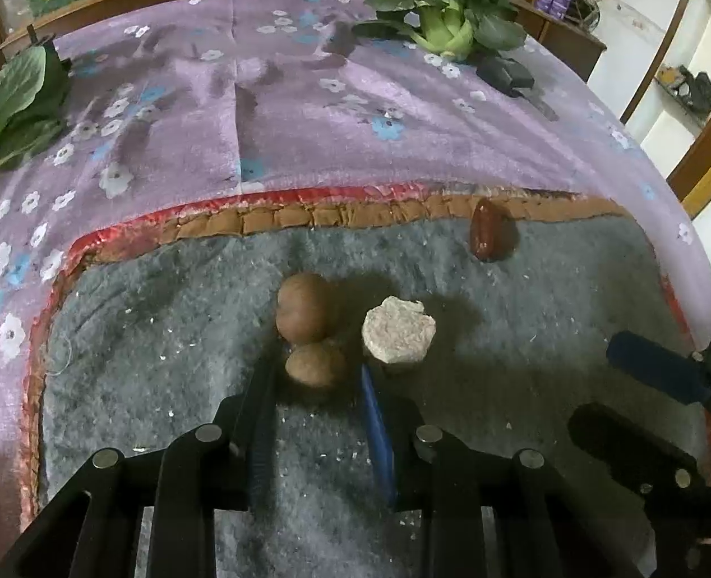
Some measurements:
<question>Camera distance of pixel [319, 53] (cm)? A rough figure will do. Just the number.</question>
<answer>24</answer>
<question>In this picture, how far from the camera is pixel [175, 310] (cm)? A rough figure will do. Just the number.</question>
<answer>13</answer>
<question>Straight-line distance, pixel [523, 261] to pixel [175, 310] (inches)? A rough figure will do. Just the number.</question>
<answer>7</answer>
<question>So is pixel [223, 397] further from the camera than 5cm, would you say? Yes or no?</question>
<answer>yes</answer>
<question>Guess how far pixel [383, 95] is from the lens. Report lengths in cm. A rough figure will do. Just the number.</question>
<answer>23</answer>
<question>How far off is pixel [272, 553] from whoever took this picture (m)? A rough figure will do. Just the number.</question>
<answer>0.09</answer>
